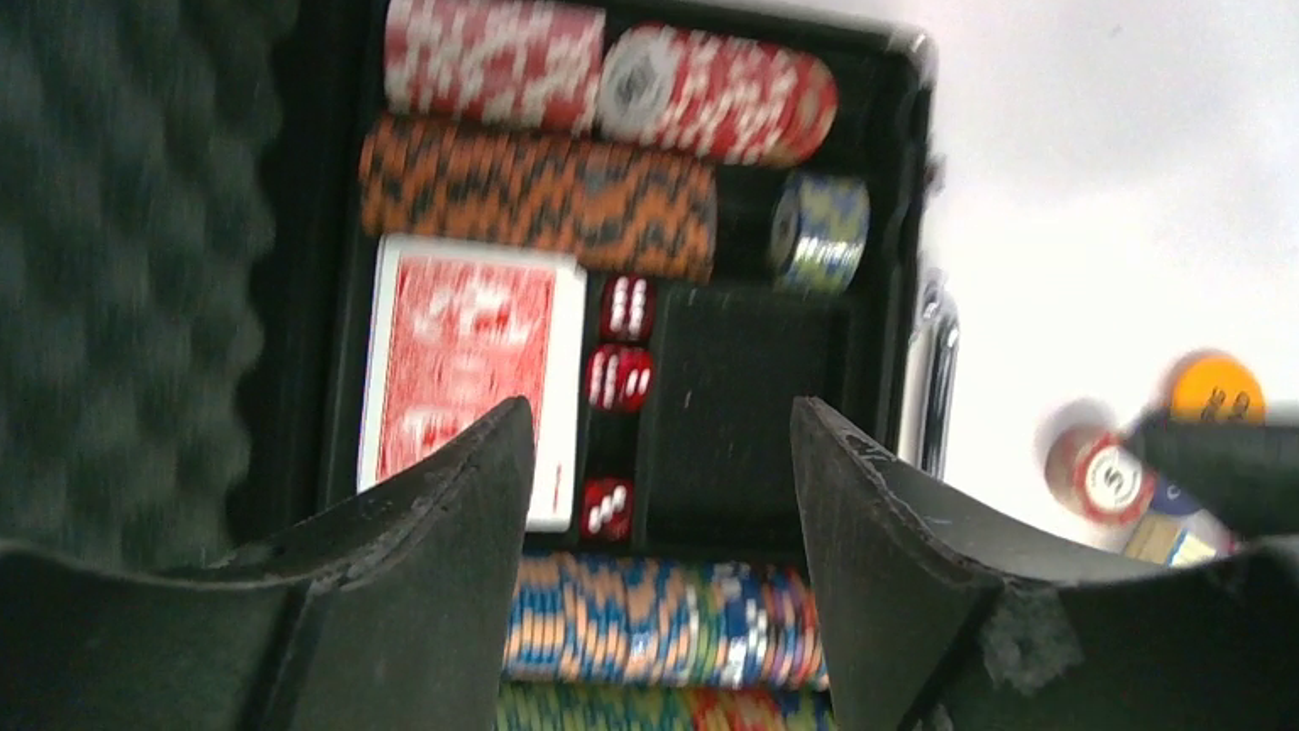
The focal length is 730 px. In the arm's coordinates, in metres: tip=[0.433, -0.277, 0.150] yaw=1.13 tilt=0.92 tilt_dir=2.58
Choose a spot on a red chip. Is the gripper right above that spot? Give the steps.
Red chip: at (489, 54)
Going straight down, the gripper lands at: (617, 386)
Error right in the picture ≈ -0.043 m
Error up in the picture ≈ 0.107 m
Picture right, in the arm's axes = (cos(yaw), sin(yaw)) = (cos(1.13), sin(1.13)) = (0.427, 0.904)
Picture up, in the arm's axes = (-sin(yaw), cos(yaw)) = (-0.904, 0.427)
Move = error right × picture right + error up × picture up = -0.043 × (0.427, 0.904) + 0.107 × (-0.904, 0.427) = (-0.115, 0.007) m
Goal = tip + move = (0.433, -0.277) + (-0.115, 0.007) = (0.318, -0.270) m
Distance to move = √((-0.115)² + 0.007²) = 0.115 m
Lined up (within 0.02 m)? 0.115 ≥ 0.02, so no
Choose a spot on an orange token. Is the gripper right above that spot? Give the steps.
Orange token: at (1216, 393)
Going straight down, the gripper lands at: (617, 386)
Error right in the picture ≈ 0.266 m
Error up in the picture ≈ -0.008 m
Picture right, in the arm's axes = (cos(yaw), sin(yaw)) = (cos(1.13), sin(1.13)) = (0.427, 0.904)
Picture up, in the arm's axes = (-sin(yaw), cos(yaw)) = (-0.904, 0.427)
Move = error right × picture right + error up × picture up = 0.266 × (0.427, 0.904) + (-0.008) × (-0.904, 0.427) = (0.121, 0.237) m
Goal = tip + move = (0.433, -0.277) + (0.121, 0.237) = (0.554, -0.040) m
Distance to move = √(0.121² + 0.237²) = 0.266 m
Lined up (within 0.02 m)? 0.266 ≥ 0.02, so no
